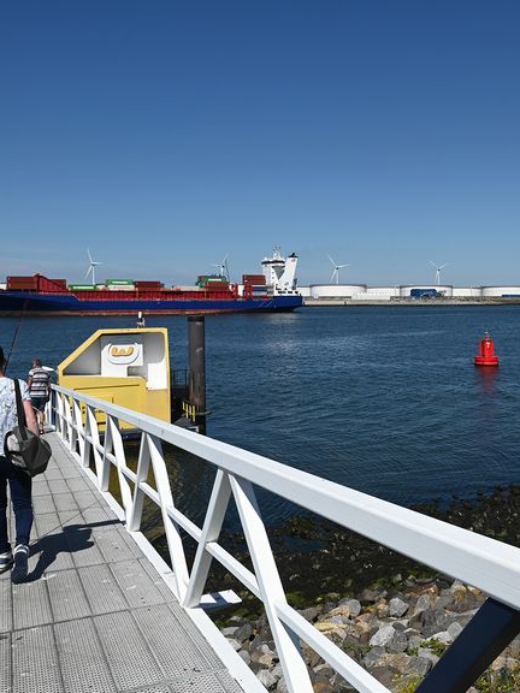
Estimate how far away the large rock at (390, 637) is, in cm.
578.7
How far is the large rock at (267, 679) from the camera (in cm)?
514.8
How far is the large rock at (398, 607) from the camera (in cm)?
684.4
